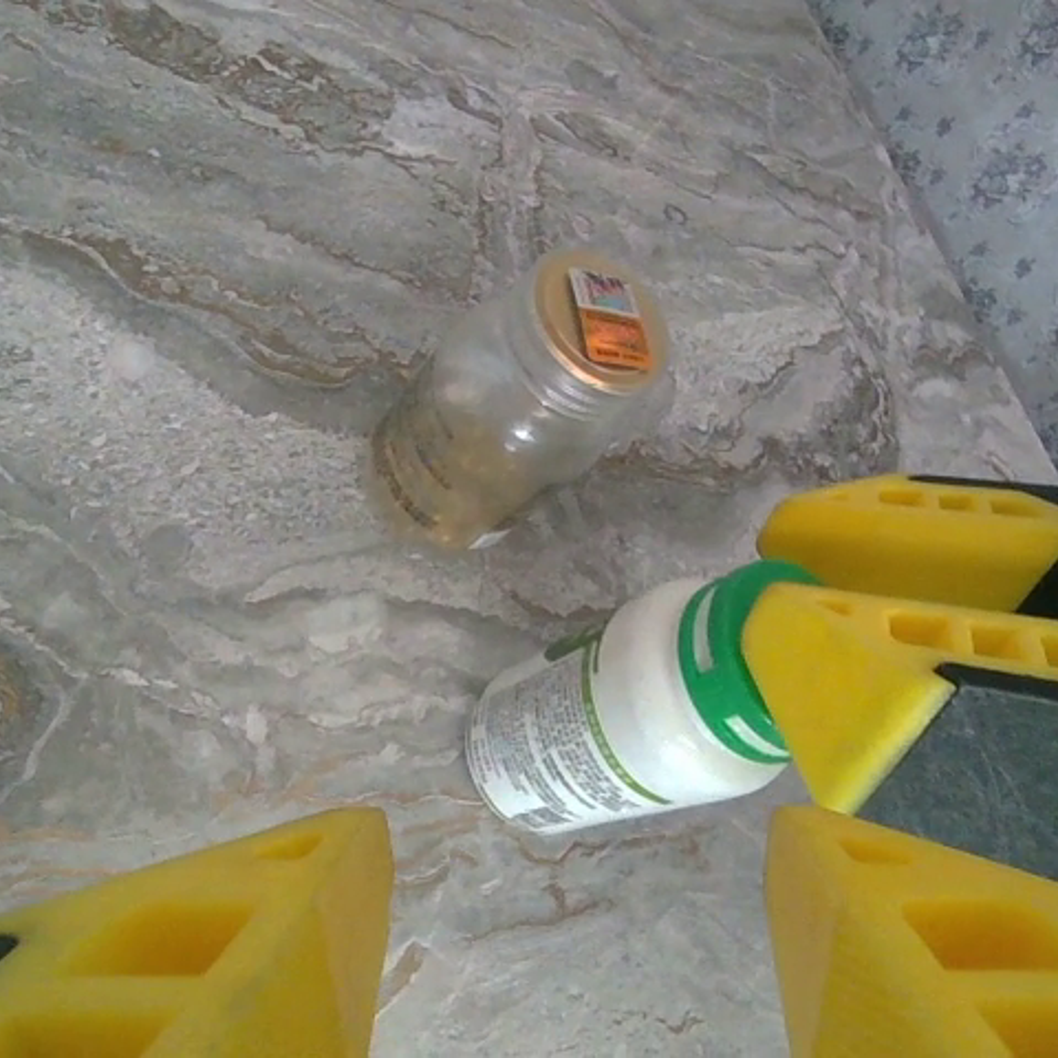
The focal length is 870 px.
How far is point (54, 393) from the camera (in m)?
0.222
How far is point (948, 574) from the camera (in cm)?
18.8
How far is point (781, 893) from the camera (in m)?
0.087
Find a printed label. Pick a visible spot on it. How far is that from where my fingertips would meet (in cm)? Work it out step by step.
Where the fingertips would meet: at (578, 855), depth ~ 9.3 cm
Printed label: at (589, 739), depth ~ 19.1 cm
Ahead = object depth - fingertip depth = 19.1 - 9.3 = 9.8 cm
Right of the fingertips ~ 0.4 cm
Down from the fingertips ~ 1.1 cm
Total distance = sqrt(ahead**2 + right**2 + down**2) = sqrt(9.8**2 + 0.4**2 + 1.1**2) = 9.9 cm
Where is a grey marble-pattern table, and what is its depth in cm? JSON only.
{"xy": [115, 441], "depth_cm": 22.5}
